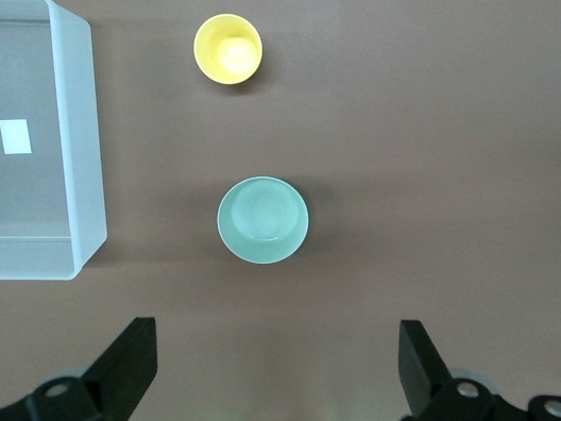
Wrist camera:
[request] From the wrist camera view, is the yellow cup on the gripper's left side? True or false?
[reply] true
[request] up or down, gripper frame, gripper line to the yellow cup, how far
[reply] Move 19.0 centimetres up.
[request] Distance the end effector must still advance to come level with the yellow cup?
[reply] That'd be 38.8 centimetres.
